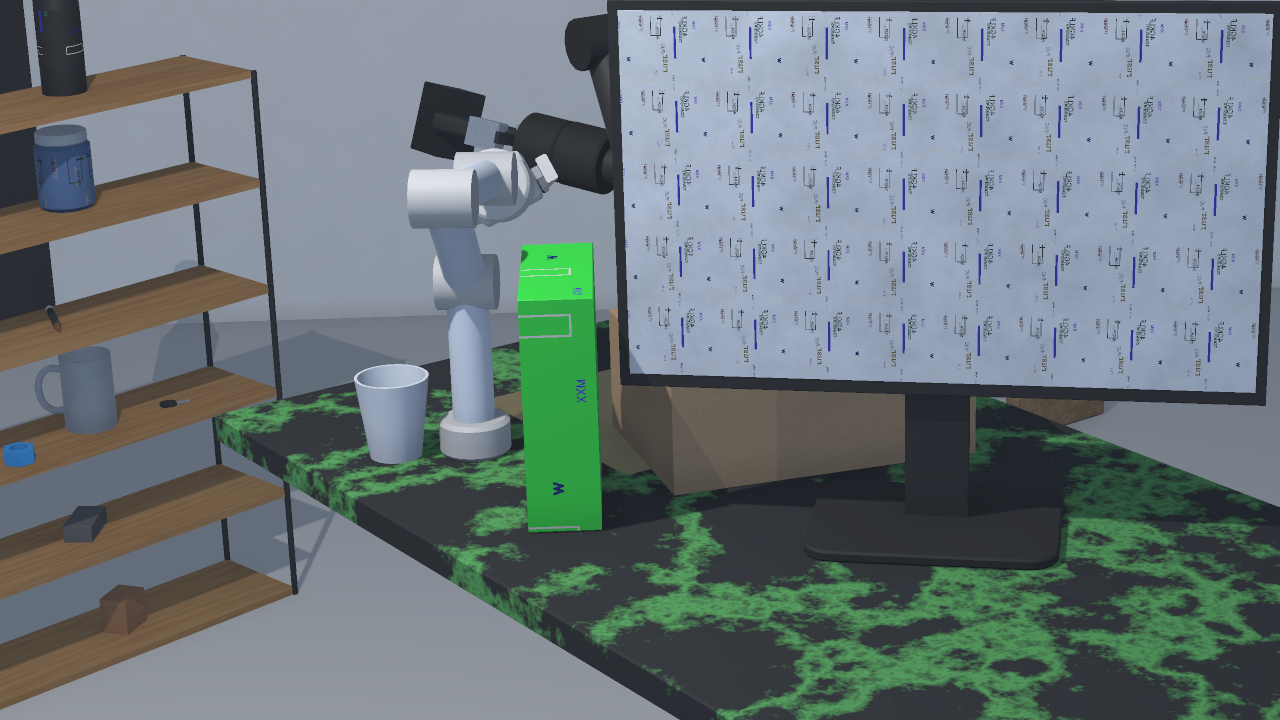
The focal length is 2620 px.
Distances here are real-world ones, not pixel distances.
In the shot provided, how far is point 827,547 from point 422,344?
274.8 centimetres

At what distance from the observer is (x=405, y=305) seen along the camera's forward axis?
510.3cm

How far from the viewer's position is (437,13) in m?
4.919

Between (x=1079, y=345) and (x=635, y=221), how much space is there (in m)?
0.395

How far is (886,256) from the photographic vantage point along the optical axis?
2.239m

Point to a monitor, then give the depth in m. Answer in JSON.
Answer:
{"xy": [946, 224], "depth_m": 2.220}

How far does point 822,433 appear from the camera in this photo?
243.4 centimetres

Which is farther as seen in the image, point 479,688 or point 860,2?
point 479,688

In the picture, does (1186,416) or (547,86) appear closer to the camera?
(1186,416)

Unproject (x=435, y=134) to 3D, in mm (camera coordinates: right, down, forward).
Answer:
(-240, -265, 3081)

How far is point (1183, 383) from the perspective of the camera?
7.308ft

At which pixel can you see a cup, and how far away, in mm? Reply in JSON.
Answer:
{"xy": [393, 411], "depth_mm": 2485}

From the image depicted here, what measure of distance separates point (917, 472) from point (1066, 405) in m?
2.150

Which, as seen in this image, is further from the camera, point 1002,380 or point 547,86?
point 547,86

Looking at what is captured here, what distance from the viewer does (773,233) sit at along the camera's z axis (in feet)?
7.385

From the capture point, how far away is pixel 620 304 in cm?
229.8

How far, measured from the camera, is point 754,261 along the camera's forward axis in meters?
2.262

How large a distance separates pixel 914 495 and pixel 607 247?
9.156 feet

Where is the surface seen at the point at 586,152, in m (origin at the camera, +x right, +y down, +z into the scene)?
(-0.061, -0.236, 2.976)
